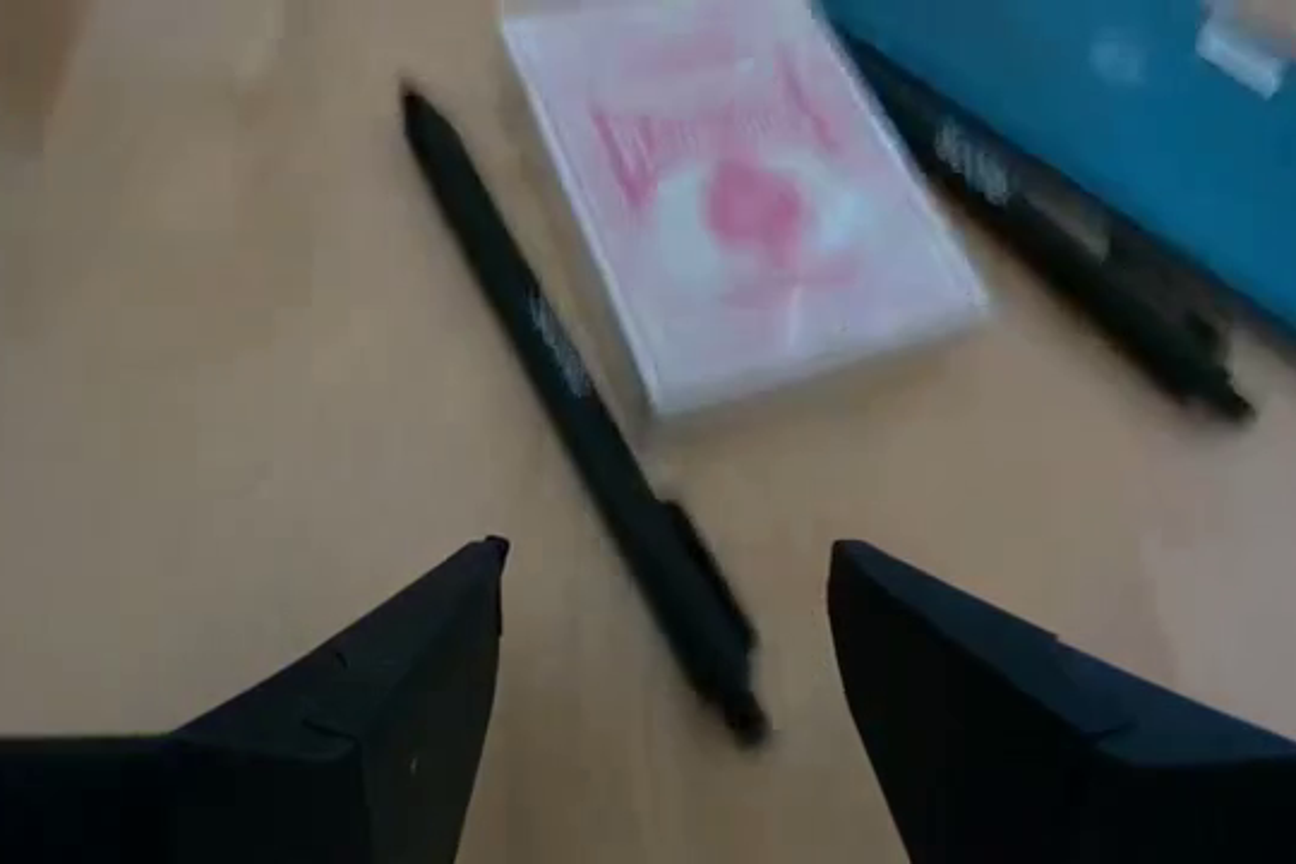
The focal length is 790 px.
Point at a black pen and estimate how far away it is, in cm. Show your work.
Location: (579, 402)
Endpoints: (419, 92), (765, 737)
Apparent size = sqrt((765 - 419)^2 + (737 - 92)^2) = 732 px
True size ≈ 14.3 cm
Distance from the camera = focal length * true size / apparent size = 790 * 14.3 / 732 = 15.4 cm
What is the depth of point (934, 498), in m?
0.148
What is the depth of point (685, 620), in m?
0.131
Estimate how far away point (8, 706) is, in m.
0.123
